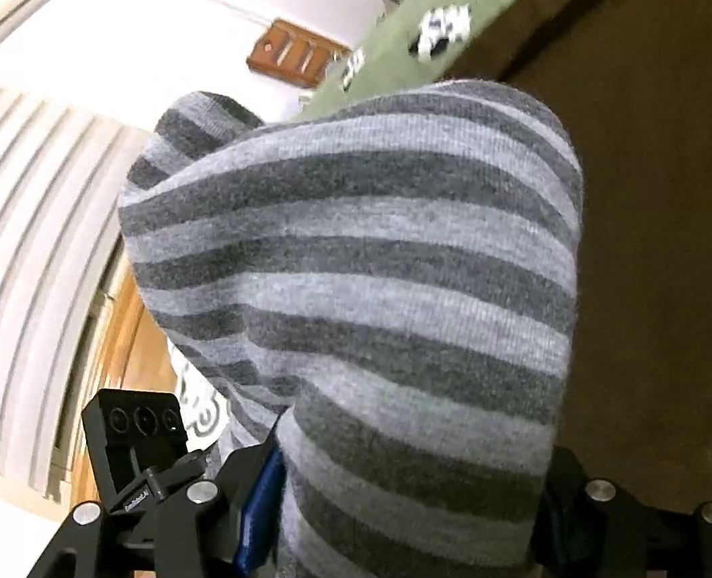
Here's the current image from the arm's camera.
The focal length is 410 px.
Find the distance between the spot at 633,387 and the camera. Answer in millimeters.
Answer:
235
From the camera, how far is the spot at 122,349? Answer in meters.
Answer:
0.927
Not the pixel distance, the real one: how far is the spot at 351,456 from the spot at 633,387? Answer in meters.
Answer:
0.253
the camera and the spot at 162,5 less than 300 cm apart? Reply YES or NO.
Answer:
YES
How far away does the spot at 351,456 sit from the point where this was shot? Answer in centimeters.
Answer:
7.6
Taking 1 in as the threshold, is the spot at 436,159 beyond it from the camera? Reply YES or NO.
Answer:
YES
